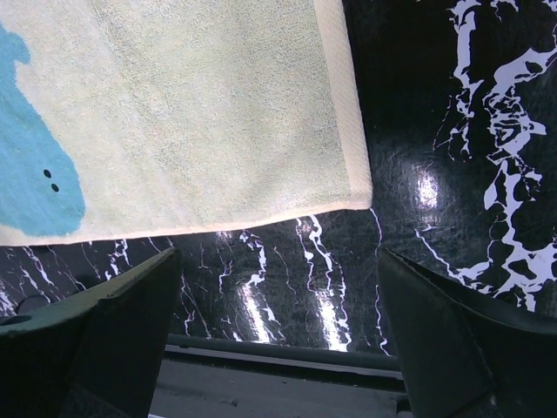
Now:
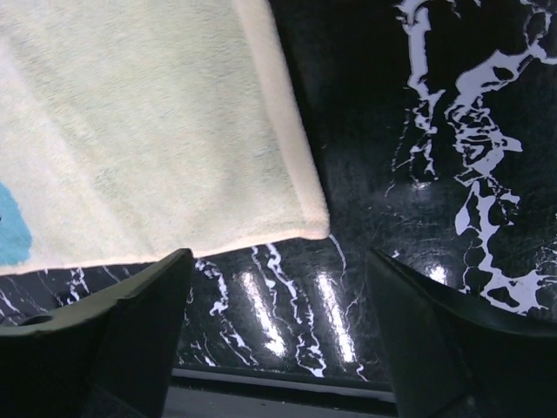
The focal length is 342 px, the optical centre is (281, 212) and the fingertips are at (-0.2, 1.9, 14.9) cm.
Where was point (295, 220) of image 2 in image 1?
[341, 193]
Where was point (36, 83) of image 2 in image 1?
[124, 62]
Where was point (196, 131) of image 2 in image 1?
[262, 109]
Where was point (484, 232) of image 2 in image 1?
[509, 208]
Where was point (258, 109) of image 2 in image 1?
[322, 90]
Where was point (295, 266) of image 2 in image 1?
[334, 238]
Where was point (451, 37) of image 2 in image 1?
[492, 36]
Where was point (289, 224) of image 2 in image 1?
[335, 196]
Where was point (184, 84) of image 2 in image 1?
[258, 67]
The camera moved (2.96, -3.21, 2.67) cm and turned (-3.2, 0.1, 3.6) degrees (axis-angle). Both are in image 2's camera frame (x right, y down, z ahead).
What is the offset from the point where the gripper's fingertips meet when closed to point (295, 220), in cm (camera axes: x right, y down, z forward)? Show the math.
Same point in image 1: (341, 193)
Lens distortion: small
Corrected for the turn = (341, 193) rotated by (3.2, -0.1, -3.6) degrees = (339, 170)
Parallax in y = 170 - 220 = -50 px
Pixels from centre = 170 - 212 = -42 px
Depth = (focal length * move down - pixels from centre * move ahead) / parallax = (342 * (-3.21) - (-42) * 2.67) / (-50) = (-1097.82 - (-112.14)) / (-50) = -985.68 / (-50) = 19.7 cm
Right of the camera = (x - centre x) * depth / focal length = (295 - 281) * 19.7 / 342 = 0.8 cm
Down from the camera = (y - centre y) * depth / focal length = (220 - 212) * 19.7 / 342 = 0.5 cm
From the fingertips = (right, down, depth) - fingertips = (0.8, 0.5, 19.7) - (-0.2, 1.9, 14.9) = (1.0, -1.4, 4.8) cm
Is that point where the fingertips would close? no
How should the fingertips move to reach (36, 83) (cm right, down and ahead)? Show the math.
Same point in image 1: (124, 62)
Lens distortion: small
Corrected for the turn = (124, 62) rotated by (3.2, -0.1, -3.6) degrees = (109, 49)
Parallax in x = 109 - 36 = 73 px
Pixels from centre = 109 - 281 = -172 px
Depth = (focal length * move right - pixels from centre * move ahead) / parallax = (342 * 2.96 - (-172) * 2.67) / 73 = (1012.32 - (-459.24)) / 73 = 1471.56 / 73 = 20.2 cm
Right of the camera ~ -14.7 cm
Down from the camera ~ -7.7 cm
From the fingertips = (right, down, depth) - fingertips = (-14.7, -7.7, 20.2) - (-0.2, 1.9, 14.9) = (-14.5, -9.6, 5.3) cm
Is that point where the fingertips would close? no
